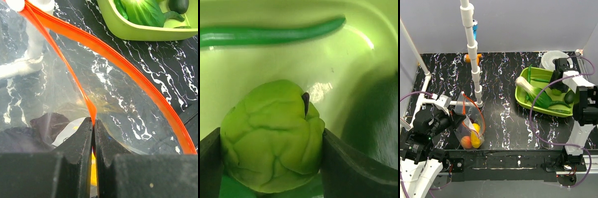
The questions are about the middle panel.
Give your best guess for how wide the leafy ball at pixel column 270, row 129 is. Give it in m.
Around 0.06 m
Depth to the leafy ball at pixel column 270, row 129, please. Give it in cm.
Around 11 cm
